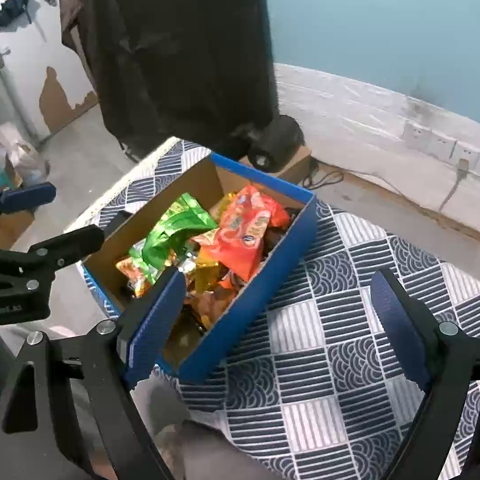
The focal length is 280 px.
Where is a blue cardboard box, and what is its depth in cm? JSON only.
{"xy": [217, 175], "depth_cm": 52.3}
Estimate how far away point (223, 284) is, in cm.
34.0
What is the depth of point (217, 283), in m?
0.343
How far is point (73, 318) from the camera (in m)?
0.726
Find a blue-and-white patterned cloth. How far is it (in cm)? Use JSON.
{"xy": [313, 393], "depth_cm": 29.3}
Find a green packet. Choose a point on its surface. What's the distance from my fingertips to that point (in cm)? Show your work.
Where the fingertips would meet: at (281, 275), depth ≈ 12.9 cm
Green packet: at (184, 220), depth ≈ 36.3 cm
Forward = object depth − fingertip depth = 36.3 − 12.9 = 23.4 cm
Right of the fingertips ≈ -13.0 cm
Down from the fingertips ≈ -0.8 cm
Total distance = √(forward² + right² + down²) = √(23.4² + (-13.0)² + (-0.8)²) = 26.8 cm
